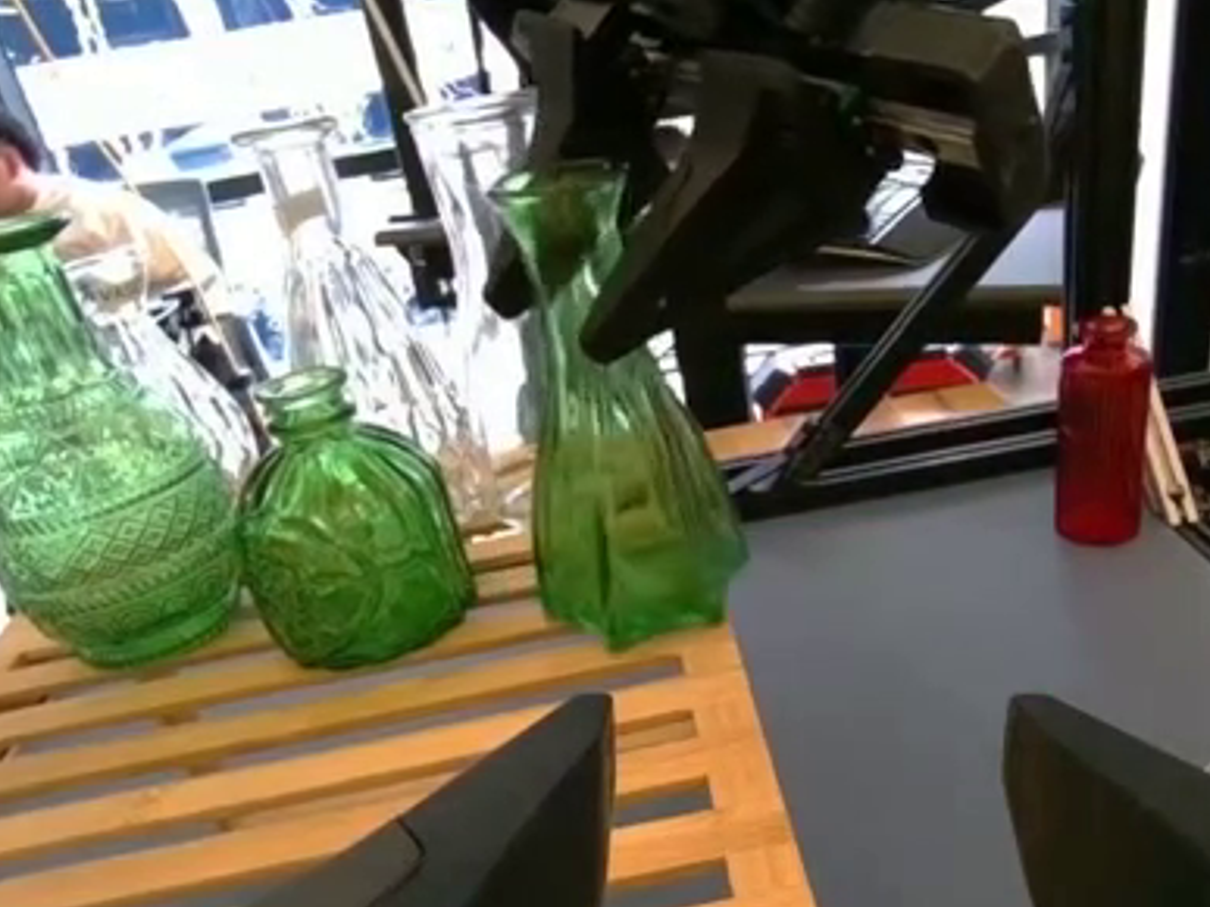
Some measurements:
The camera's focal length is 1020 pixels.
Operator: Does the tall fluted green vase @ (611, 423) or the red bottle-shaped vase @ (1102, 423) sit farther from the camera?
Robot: The red bottle-shaped vase
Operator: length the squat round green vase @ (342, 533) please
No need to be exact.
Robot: 3 inches
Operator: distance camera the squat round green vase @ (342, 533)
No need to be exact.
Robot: 11 inches
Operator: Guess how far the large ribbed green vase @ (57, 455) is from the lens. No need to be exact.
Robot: 11 inches
